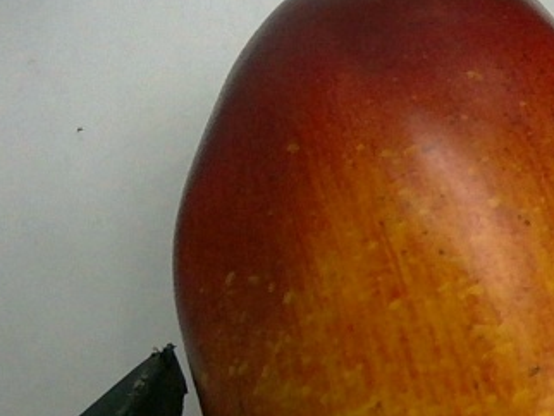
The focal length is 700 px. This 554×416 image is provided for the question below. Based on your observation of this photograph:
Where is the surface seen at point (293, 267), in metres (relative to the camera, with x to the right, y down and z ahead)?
(0.002, 0.006, 0.070)

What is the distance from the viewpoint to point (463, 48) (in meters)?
0.073

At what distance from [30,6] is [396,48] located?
0.448 ft

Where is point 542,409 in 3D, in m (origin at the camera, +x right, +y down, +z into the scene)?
(0.023, 0.018, 0.058)

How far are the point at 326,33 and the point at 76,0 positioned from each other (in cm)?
11.9

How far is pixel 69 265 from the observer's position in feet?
0.482

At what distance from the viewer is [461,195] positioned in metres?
0.064

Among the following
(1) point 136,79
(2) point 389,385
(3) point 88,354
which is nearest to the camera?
(2) point 389,385

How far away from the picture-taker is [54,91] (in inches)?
6.71

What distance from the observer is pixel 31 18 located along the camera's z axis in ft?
0.601

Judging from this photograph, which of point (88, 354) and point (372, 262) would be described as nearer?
point (372, 262)

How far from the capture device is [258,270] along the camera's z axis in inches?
2.89

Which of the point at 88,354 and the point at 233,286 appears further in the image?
the point at 88,354

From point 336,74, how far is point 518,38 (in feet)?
0.069

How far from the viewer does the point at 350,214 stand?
66mm

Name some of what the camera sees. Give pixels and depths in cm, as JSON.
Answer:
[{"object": "scale", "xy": [7, 117], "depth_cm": 17.0}, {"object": "dark red mango", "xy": [453, 308], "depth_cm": 6.0}]

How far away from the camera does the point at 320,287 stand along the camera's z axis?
66mm
